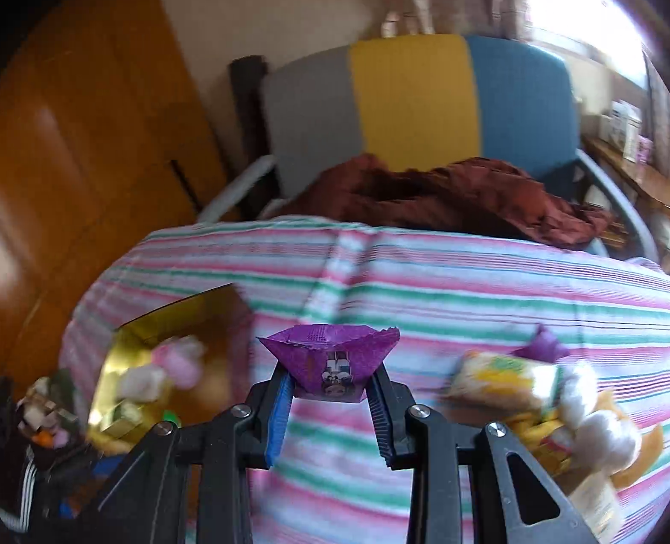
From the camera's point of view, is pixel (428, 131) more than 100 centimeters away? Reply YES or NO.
NO.
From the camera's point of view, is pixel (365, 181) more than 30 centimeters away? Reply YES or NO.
YES.
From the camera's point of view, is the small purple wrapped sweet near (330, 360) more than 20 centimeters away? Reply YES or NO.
NO.
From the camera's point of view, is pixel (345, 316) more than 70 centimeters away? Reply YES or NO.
NO.
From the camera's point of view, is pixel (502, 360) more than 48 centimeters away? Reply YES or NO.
NO.
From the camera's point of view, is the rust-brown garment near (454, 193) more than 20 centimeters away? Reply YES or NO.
YES.
